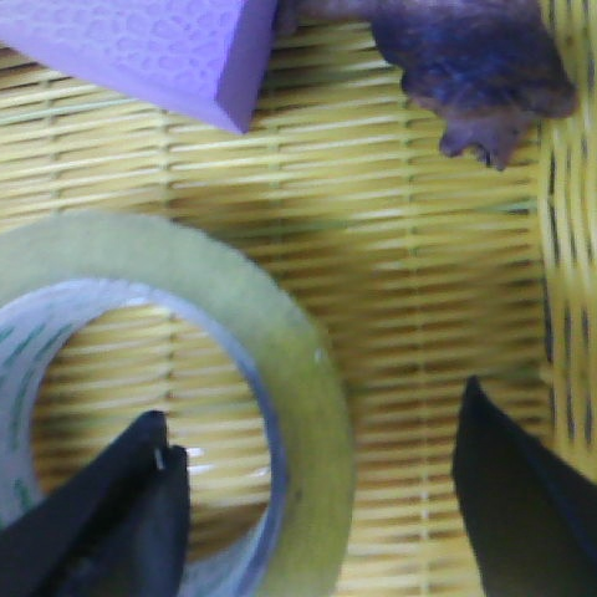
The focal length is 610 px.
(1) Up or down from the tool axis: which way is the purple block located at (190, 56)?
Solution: Up.
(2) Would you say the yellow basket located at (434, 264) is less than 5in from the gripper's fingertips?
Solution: Yep.
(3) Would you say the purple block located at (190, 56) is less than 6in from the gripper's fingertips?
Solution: Yep.
